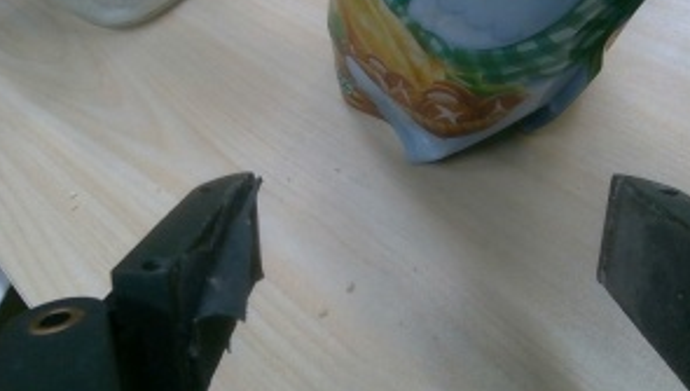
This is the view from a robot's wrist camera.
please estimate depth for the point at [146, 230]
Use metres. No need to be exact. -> The camera is separated from the point at [146, 230] by 0.16 metres.
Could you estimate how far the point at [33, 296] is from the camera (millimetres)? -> The camera sees the point at [33, 296] at a depth of 156 millimetres.
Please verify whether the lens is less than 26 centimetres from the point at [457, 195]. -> Yes
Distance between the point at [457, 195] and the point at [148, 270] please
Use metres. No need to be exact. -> The distance separating the point at [457, 195] and the point at [148, 270] is roughly 0.10 metres.
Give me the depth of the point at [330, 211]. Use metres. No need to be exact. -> The point at [330, 211] lies at roughly 0.15 metres from the camera.
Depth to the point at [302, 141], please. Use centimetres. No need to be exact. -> From where the picture was taken, the point at [302, 141] is about 17 centimetres away.
